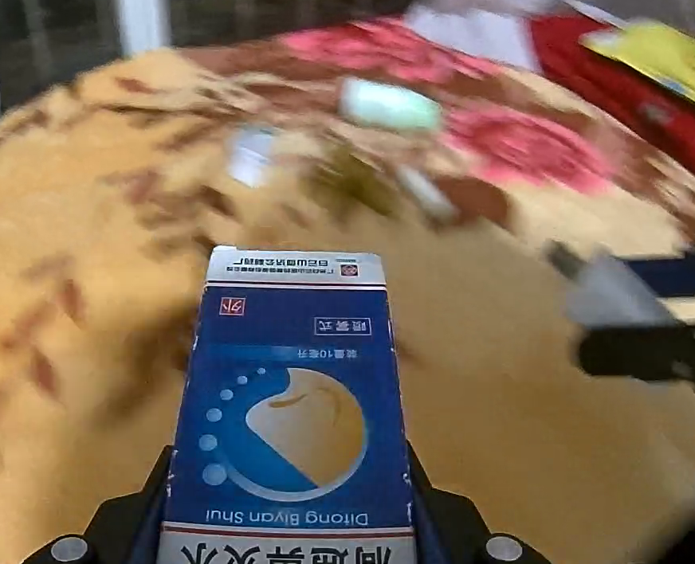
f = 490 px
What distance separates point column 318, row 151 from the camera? 0.433 m.
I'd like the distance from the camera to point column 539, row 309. 0.293 m.
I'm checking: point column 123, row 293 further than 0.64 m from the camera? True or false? False.
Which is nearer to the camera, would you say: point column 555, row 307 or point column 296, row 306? Point column 296, row 306.
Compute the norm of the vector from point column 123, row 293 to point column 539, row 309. 0.258 m.
